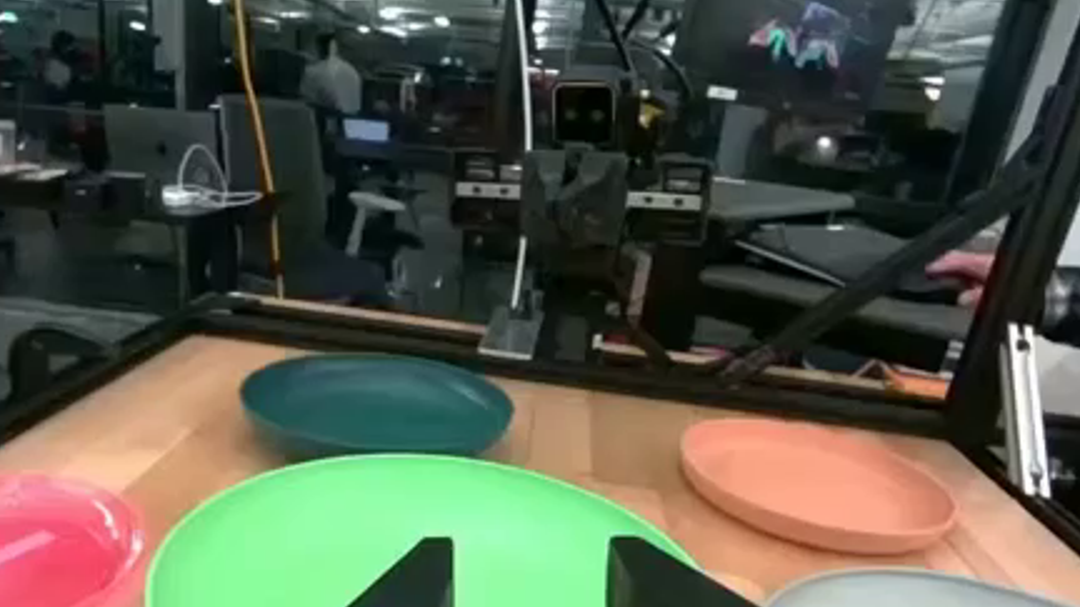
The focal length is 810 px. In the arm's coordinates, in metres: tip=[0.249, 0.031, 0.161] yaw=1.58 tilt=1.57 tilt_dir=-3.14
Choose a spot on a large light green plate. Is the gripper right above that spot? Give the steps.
Large light green plate: pixel (271, 558)
Spot straight below the gripper: below the image
Error right in the image ≈ -0.082 m
Error up in the image ≈ 0.258 m
Image right, in the arm's axes = (cos(yaw), sin(yaw)) = (cos(1.58), sin(1.58)) = (-0.009, 1.000)
Image up, in the arm's axes = (-sin(yaw), cos(yaw)) = (-1.000, -0.009)
Move = error right × image right + error up × image up = -0.082 × (-0.009, 1.000) + 0.258 × (-1.000, -0.009) = (-0.257, -0.084) m
Goal = tip + move = (0.249, 0.031) + (-0.257, -0.084) = (-0.008, -0.053) m
Length of the move = √((-0.257)² + (-0.084)²) = 0.270 m
Lined up (within 0.02 m)? 0.270 ≥ 0.02, so no
